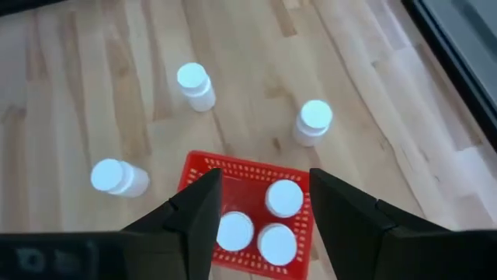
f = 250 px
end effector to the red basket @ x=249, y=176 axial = 7.0 in
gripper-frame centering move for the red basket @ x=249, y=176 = left 0.3 in, then down 3.8 in
